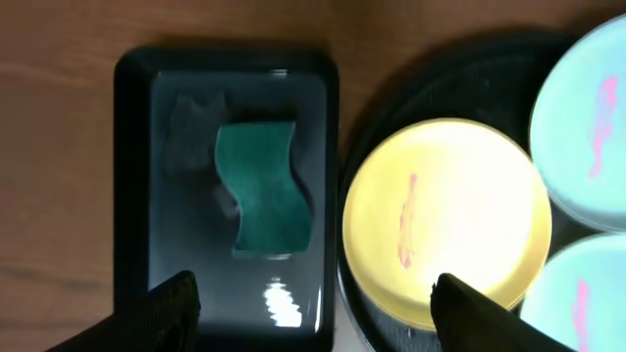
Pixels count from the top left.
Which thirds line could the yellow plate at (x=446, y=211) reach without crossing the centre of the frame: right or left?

right

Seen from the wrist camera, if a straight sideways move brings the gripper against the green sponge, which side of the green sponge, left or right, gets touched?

right

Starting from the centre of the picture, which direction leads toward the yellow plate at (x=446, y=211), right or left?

right

